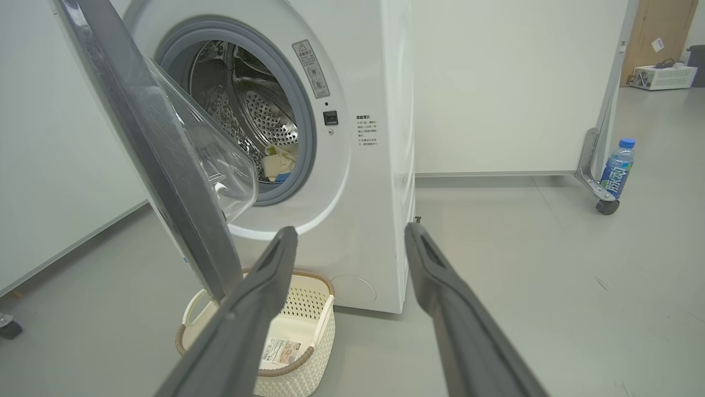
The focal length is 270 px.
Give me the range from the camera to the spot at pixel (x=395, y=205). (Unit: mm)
Depth: 466 mm.
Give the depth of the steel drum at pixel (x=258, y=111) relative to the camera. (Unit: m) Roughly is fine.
It's about 0.76 m away.
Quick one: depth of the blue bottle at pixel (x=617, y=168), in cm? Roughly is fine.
The camera is 86 cm from the blue bottle at pixel (x=617, y=168).
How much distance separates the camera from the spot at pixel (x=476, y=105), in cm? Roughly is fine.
It's roughly 95 cm from the lens.
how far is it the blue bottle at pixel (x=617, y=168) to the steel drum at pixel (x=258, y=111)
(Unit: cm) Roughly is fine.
It comes to 115 cm.
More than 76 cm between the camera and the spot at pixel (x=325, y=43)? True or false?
False
